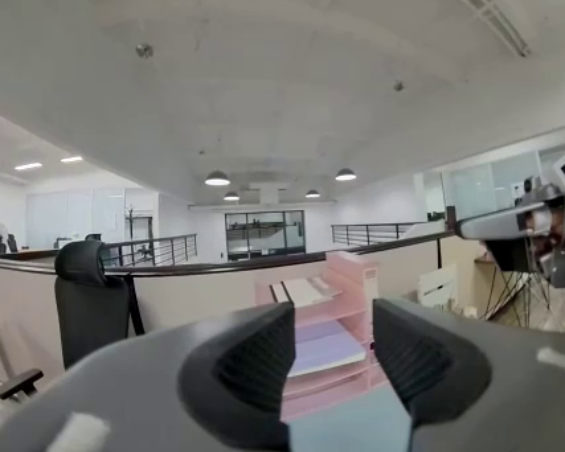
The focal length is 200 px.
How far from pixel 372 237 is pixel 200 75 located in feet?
18.72

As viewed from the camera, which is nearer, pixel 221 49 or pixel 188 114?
pixel 221 49

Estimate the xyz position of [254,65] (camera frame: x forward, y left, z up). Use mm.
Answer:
(2400, 516, 2277)

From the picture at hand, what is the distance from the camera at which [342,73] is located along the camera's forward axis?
2.47 meters

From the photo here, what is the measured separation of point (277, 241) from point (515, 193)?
23.963 ft

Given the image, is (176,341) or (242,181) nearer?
(176,341)

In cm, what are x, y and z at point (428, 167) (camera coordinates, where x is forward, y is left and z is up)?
(331.4, -300.5, 121.8)

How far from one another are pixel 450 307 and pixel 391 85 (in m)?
3.50

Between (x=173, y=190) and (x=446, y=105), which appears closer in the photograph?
(x=446, y=105)

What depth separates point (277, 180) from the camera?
661.3 centimetres

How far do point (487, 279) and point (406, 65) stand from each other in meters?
3.17

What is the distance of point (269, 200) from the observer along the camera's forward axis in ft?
22.12

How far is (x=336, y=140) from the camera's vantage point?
448.8cm

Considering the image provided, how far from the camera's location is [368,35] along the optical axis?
1.72 metres

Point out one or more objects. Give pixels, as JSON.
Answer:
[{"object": "organizer", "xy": [330, 325]}]

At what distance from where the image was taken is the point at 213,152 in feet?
15.83

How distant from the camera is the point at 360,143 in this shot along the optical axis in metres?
4.58

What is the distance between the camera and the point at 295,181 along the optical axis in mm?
6817
